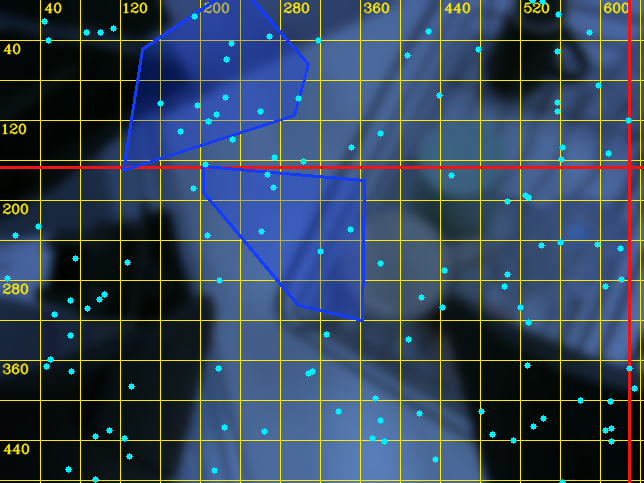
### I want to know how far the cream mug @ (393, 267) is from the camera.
26.4 centimetres.

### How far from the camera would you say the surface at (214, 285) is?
47.0 centimetres.

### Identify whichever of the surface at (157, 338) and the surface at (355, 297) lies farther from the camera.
The surface at (355, 297).

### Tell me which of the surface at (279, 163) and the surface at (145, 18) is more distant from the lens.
The surface at (279, 163).

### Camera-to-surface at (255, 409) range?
42.5 centimetres.

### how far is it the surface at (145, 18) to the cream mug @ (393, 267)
20.2 centimetres.

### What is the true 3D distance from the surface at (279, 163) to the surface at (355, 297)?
27.5 centimetres.

